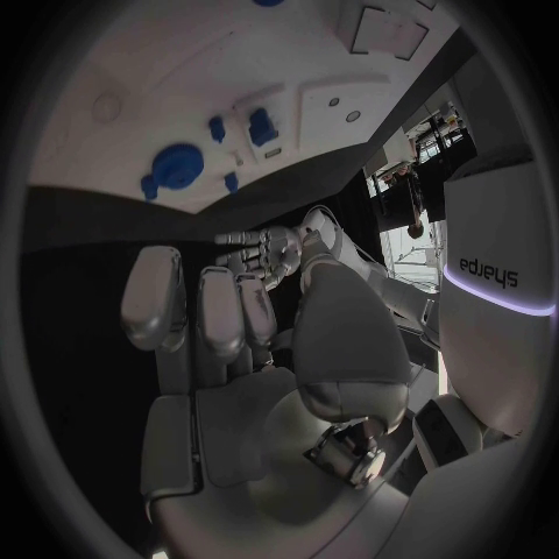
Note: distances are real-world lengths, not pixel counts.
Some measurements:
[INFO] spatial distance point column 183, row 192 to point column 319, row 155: 25.7 centimetres
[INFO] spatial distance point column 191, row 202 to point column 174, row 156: 13.6 centimetres
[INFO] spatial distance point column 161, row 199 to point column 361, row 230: 157.5 centimetres
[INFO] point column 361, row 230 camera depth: 136.4 centimetres
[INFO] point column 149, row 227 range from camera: 25.0 centimetres
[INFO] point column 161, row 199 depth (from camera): 18.9 centimetres
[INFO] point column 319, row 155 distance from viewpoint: 26.8 centimetres
